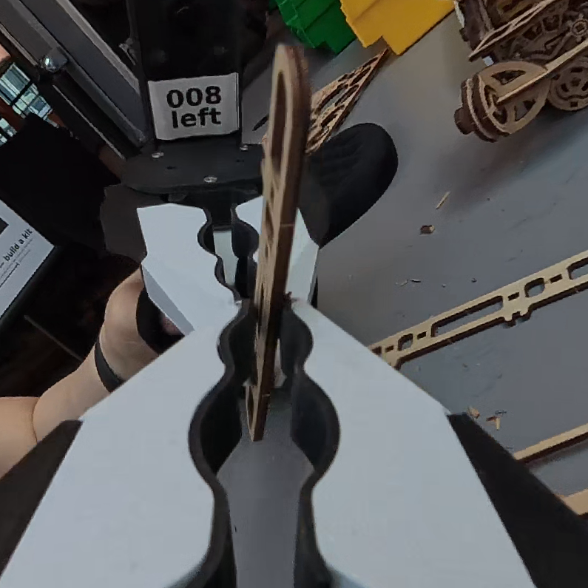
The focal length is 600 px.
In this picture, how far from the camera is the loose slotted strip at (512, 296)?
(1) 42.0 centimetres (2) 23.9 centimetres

(2) 23.9 centimetres

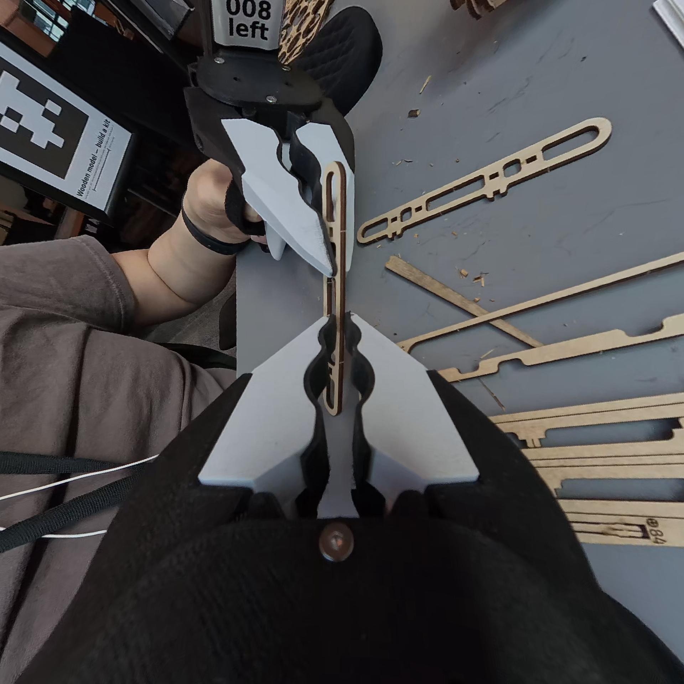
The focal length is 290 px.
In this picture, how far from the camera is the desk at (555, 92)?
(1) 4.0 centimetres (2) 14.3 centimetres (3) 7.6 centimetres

(2) 14.3 centimetres

